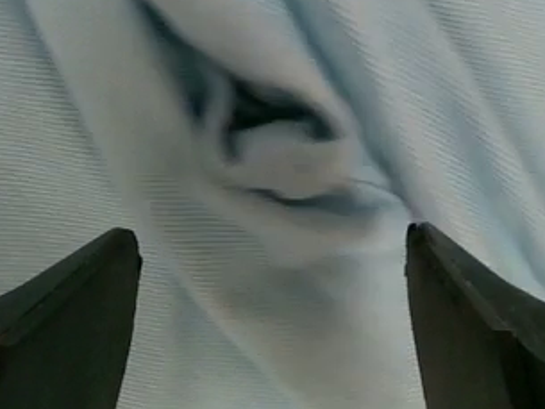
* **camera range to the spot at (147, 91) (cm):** 18
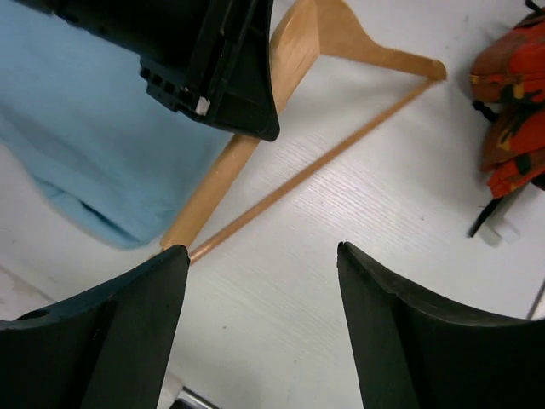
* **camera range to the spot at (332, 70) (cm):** 42
